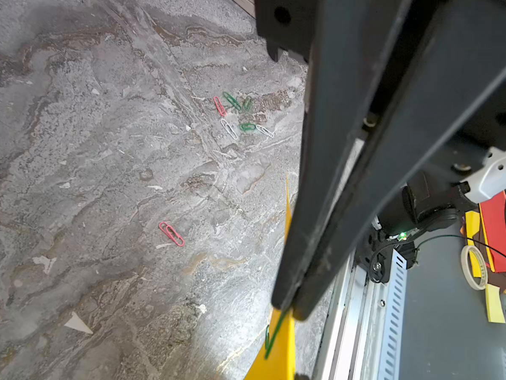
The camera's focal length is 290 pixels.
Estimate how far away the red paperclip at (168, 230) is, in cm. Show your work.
Physical size ≈ 2.9 cm
Edge pixels: (160, 222), (183, 245)
Size in the image = sqrt((183 - 160)^2 + (245 - 222)^2) = 33 px
Depth = focal length * physical size / size in the image = 290 * 2.9 / 33 = 25.5 cm
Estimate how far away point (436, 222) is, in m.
0.383
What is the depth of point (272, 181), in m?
0.361
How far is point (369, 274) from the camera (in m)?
0.408
